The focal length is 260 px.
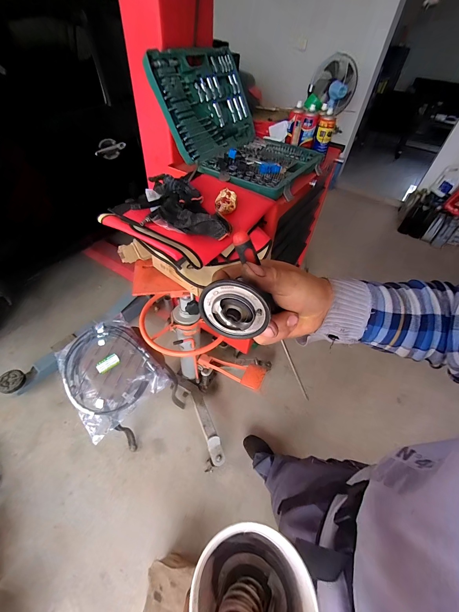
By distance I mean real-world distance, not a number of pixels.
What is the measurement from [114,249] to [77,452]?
156.8cm

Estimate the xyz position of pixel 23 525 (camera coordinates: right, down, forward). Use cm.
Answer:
(-81.7, 87.1, 101.6)

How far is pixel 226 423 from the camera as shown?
1.257m

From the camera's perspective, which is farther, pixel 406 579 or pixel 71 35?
pixel 71 35

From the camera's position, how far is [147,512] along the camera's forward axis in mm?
1095

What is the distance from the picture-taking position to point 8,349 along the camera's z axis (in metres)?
1.533

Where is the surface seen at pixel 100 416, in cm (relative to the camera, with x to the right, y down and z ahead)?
(-44.2, 37.8, 87.6)

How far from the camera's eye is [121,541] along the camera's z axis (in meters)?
1.021

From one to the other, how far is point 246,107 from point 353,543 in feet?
4.572

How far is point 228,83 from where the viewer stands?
1.024 m

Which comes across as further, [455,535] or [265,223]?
[265,223]

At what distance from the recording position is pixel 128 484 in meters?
1.141

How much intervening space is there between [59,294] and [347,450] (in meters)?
2.007

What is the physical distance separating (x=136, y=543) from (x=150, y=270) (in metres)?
1.094

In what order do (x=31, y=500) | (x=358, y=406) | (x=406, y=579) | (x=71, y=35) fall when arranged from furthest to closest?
(x=71, y=35)
(x=358, y=406)
(x=31, y=500)
(x=406, y=579)

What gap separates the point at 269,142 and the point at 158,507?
1665 mm

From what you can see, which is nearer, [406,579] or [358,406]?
[406,579]

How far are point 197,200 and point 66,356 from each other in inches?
31.22

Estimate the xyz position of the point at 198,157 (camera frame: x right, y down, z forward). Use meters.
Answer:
(-0.108, -0.520, 0.896)

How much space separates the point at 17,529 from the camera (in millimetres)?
1009

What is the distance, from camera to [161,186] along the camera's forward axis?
2.364ft

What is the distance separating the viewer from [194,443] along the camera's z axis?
4.103 ft

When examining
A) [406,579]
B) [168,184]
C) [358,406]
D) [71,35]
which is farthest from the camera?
[71,35]
